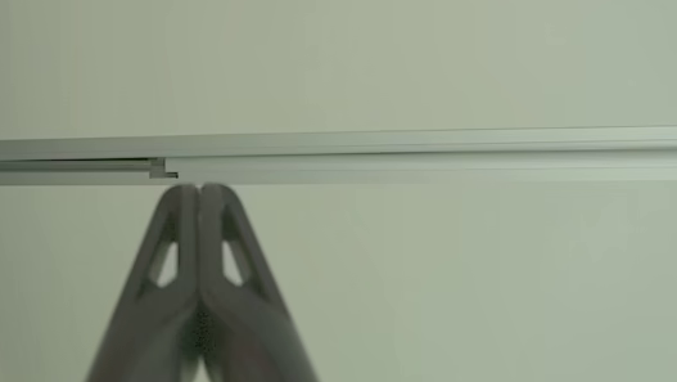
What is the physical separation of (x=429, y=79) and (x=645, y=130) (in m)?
0.28

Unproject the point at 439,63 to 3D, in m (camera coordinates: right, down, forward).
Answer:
(0.112, -0.144, 0.734)

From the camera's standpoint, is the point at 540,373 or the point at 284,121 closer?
the point at 284,121

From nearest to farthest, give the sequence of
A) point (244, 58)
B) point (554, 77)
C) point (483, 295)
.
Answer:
1. point (244, 58)
2. point (554, 77)
3. point (483, 295)

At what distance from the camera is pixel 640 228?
90.8 cm

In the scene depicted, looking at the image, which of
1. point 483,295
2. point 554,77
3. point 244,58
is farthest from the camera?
point 483,295

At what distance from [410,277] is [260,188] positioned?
245mm

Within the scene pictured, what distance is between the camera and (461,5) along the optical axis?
706mm

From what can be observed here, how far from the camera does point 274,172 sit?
0.77 metres

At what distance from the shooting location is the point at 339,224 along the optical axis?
817 mm

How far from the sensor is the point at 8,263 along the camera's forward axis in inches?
29.75

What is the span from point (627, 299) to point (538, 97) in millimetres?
356

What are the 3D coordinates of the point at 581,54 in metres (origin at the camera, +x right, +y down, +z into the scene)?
(0.270, -0.155, 0.763)

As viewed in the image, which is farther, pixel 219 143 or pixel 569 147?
pixel 569 147

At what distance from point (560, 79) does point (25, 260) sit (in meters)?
0.69

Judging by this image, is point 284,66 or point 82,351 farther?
point 82,351

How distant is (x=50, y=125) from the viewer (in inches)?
26.64

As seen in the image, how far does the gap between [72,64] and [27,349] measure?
422mm

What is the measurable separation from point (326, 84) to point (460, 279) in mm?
342

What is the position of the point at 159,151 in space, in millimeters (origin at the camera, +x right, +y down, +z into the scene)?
(-208, -47, 719)

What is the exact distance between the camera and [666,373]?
104.1cm

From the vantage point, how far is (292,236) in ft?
2.66

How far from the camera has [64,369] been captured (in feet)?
2.76
